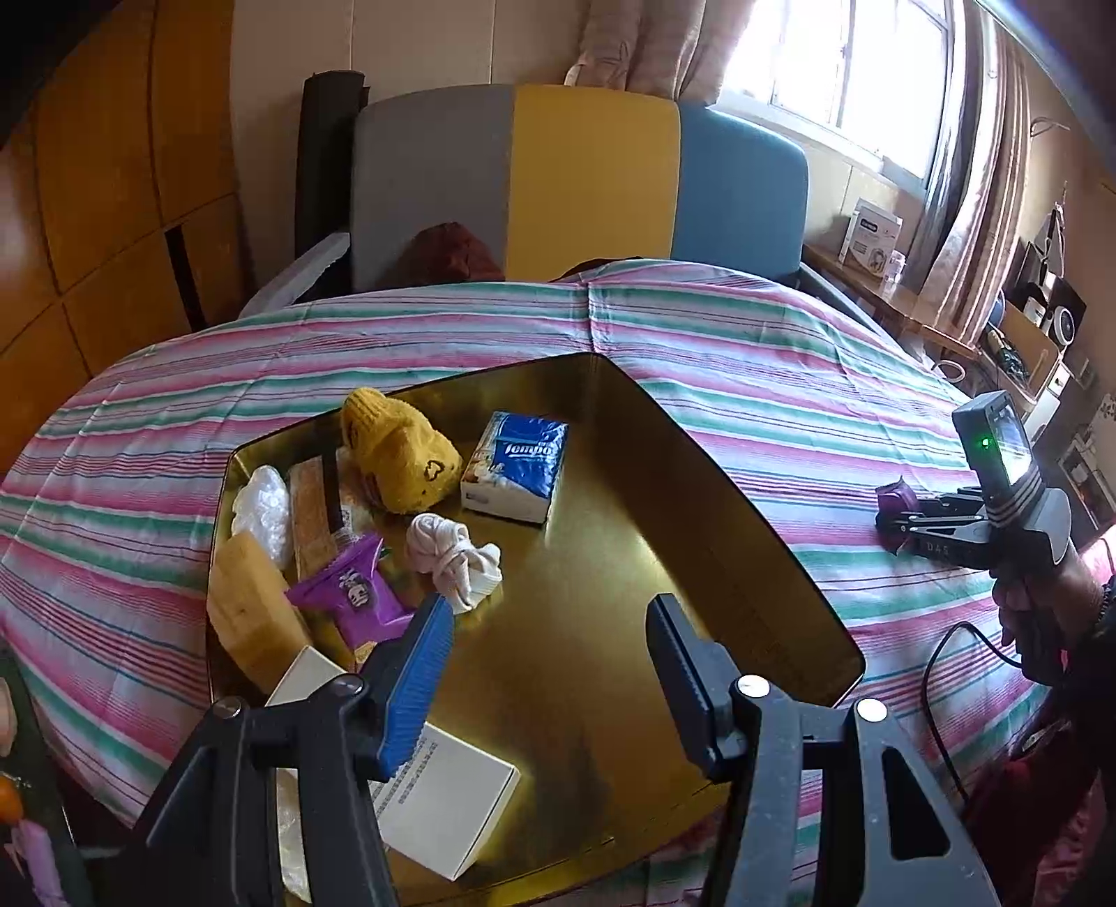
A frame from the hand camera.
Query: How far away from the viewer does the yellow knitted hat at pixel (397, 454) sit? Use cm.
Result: ~21.7 cm.
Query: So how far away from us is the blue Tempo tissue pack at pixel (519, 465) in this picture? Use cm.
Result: ~24.7 cm.
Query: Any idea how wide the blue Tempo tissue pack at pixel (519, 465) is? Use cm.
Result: ~5.4 cm.
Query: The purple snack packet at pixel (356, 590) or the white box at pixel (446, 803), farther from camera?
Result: The purple snack packet.
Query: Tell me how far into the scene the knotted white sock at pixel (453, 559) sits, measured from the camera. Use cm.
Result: ~20.4 cm.
